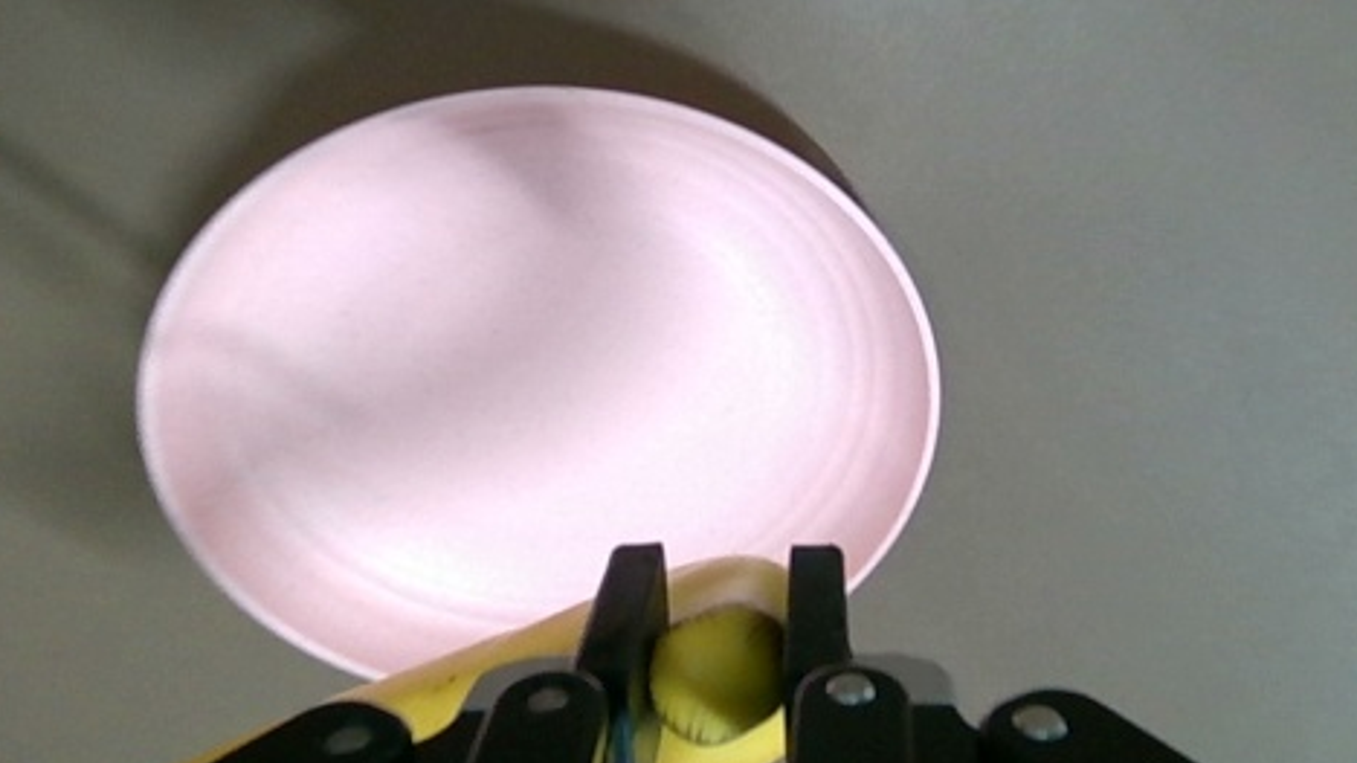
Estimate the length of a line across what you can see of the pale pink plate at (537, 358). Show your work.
Physical size ~ 19.1 cm
Edge pixels: (141, 440), (915, 287)
Size in the image = sqrt((915 - 141)**2 + (440 - 287)**2) = 789 px
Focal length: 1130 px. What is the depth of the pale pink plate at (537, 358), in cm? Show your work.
Depth = focal length * physical size / size in the image = 1130 * 19.1 / 789 = 27.4 cm
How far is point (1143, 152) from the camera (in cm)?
29.9
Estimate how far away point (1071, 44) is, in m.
0.281
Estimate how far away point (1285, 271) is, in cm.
32.5
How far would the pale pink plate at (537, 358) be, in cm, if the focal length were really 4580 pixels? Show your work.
Depth = focal length * physical size / size in the image = 4580 * 19.1 / 789 = 110.9 cm
